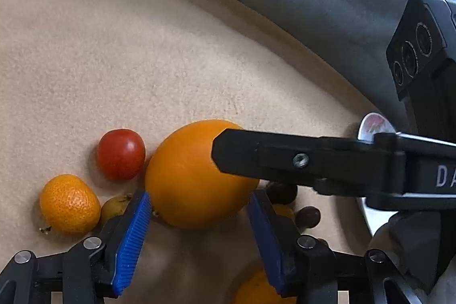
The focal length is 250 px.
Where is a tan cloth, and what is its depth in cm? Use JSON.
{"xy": [86, 66], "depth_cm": 16.9}
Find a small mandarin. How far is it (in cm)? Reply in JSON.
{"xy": [70, 204], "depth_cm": 11.2}
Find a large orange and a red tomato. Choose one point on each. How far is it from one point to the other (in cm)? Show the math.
Large orange: at (198, 174), depth: about 12.4 cm
Red tomato: at (121, 159), depth: about 14.1 cm
Gap across the image: about 4.6 cm
Depth gap = 14.1 - 12.4 = 1.7 cm
Total distance = sqrt(gap across the image^2 + depth gap^2) = sqrt(4.6^2 + 1.7^2) = 4.9 cm
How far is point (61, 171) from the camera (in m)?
0.141
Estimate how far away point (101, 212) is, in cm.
13.1
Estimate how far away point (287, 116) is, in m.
0.239
